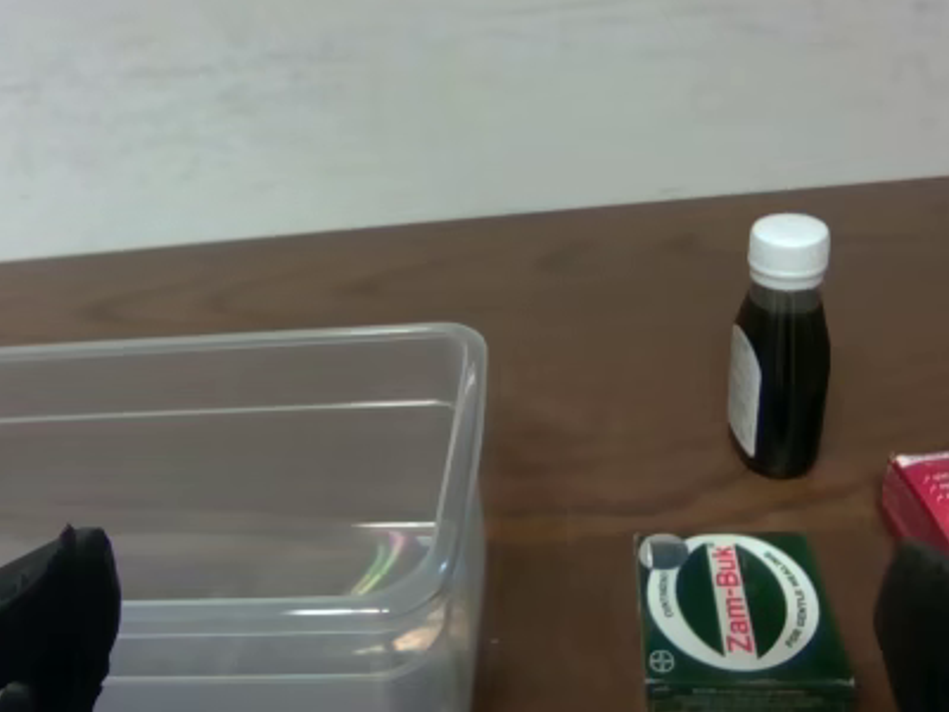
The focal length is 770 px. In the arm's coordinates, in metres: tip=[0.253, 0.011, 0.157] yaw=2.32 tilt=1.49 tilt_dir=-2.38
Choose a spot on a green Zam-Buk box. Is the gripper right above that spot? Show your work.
Green Zam-Buk box: at (748, 670)
Going straight down, the gripper lands: below the picture
Gap right in the picture ≈ 0.056 m
Gap up in the picture ≈ 0.088 m
Picture right, in the arm's axes = (cos(yaw), sin(yaw)) = (cos(2.32), sin(2.32)) = (-0.681, 0.732)
Picture up, in the arm's axes = (-sin(yaw), cos(yaw)) = (-0.732, -0.681)
Move = gap right × picture right + gap up × picture up = 0.056 × (-0.681, 0.732) + 0.088 × (-0.732, -0.681) = (-0.103, -0.019) m
Target = tip + move = (0.253, 0.011) + (-0.103, -0.019) = (0.150, -0.008) m
Length of the move = √((-0.103)² + (-0.019)²) = 0.105 m
Lined up (within 0.02 m)? 0.105 ≥ 0.02, so no
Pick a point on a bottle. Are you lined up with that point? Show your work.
Bottle: at (779, 338)
Going straight down, the gripper lands: below the picture
Gap right in the picture ≈ 0.099 m
Gap up in the picture ≈ 0.197 m
Picture right, in the arm's axes = (cos(yaw), sin(yaw)) = (cos(2.32), sin(2.32)) = (-0.681, 0.732)
Picture up, in the arm's axes = (-sin(yaw), cos(yaw)) = (-0.732, -0.681)
Move = gap right × picture right + gap up × picture up = 0.099 × (-0.681, 0.732) + 0.197 × (-0.732, -0.681) = (-0.212, -0.062) m
Target = tip + move = (0.253, 0.011) + (-0.212, -0.062) = (0.041, -0.051) m
Length of the move = √((-0.212)² + (-0.062)²) = 0.221 m
Lined up (within 0.02 m)? 0.221 ≥ 0.02, so no
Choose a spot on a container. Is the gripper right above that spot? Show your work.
Container: at (262, 452)
Going straight down, the gripper lands: below the picture
Gap right in the picture ≈ -0.122 m
Gap up in the picture ≈ 0.195 m
Picture right, in the arm's axes = (cos(yaw), sin(yaw)) = (cos(2.32), sin(2.32)) = (-0.681, 0.732)
Picture up, in the arm's axes = (-sin(yaw), cos(yaw)) = (-0.732, -0.681)
Move = gap right × picture right + gap up × picture up = -0.122 × (-0.681, 0.732) + 0.195 × (-0.732, -0.681) = (-0.060, -0.222) m
Target = tip + move = (0.253, 0.011) + (-0.060, -0.222) = (0.193, -0.211) m
Length of the move = √((-0.060)² + (-0.222)²) = 0.230 m
Lined up (within 0.02 m)? 0.230 ≥ 0.02, so no
